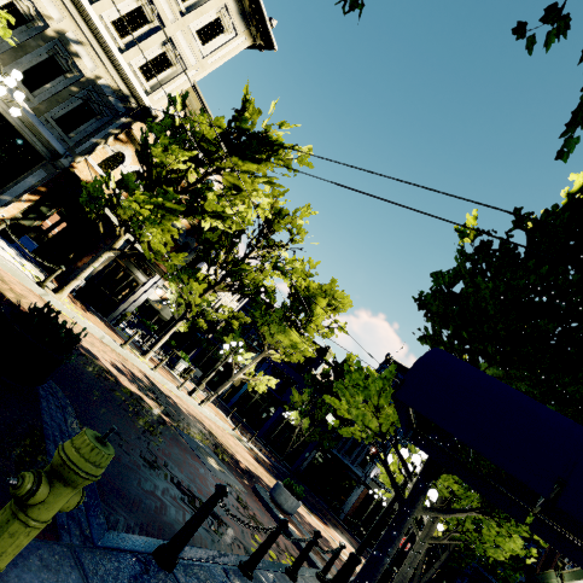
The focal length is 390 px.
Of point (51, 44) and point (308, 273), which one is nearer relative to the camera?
point (51, 44)

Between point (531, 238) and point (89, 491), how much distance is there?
774 centimetres

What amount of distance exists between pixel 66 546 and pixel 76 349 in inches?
298

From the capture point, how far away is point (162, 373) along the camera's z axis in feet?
62.3

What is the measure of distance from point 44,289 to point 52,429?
918 centimetres

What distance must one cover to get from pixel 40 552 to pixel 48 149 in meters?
15.1

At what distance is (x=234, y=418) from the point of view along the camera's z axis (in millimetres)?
36645

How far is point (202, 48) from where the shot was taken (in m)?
16.5

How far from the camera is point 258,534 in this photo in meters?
8.54

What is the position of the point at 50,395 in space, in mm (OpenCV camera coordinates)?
(-3233, 1395, 5517)

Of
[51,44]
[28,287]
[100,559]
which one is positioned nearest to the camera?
[100,559]

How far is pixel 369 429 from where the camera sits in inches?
279

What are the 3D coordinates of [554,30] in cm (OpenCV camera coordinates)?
(173, -170, 236)

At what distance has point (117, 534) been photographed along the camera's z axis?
384 cm

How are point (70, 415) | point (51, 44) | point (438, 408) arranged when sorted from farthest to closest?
point (51, 44) > point (70, 415) > point (438, 408)

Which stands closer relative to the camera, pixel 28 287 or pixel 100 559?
pixel 100 559

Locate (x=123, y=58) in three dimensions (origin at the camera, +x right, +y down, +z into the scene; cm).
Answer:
(-623, -877, 1473)

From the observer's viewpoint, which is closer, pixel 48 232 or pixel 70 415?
pixel 70 415

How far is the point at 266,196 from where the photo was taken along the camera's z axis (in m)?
16.3

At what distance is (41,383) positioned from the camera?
5.06m

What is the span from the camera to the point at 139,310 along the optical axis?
141ft

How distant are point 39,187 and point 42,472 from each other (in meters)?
16.1

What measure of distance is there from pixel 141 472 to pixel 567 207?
10.3 metres
